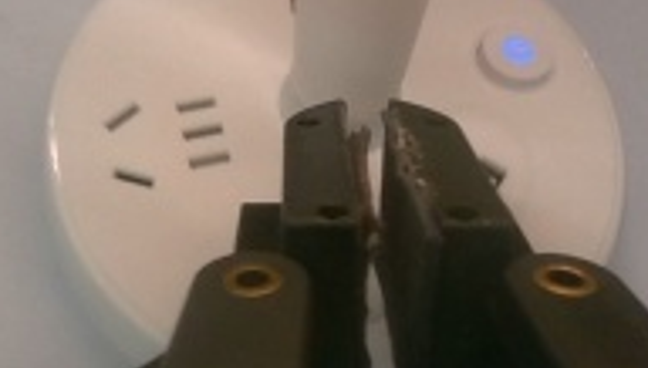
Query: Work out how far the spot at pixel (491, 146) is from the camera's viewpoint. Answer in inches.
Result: Around 5.8 inches.
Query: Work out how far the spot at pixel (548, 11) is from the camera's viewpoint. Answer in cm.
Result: Around 16.7 centimetres.
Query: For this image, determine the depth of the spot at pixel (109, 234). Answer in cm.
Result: Around 13.0 centimetres.
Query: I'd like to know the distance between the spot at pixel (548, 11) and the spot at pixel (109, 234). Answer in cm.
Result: Around 10.8 centimetres.
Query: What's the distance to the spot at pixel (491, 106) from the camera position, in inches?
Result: Around 6.0 inches.
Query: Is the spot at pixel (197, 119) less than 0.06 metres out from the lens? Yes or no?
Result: No.
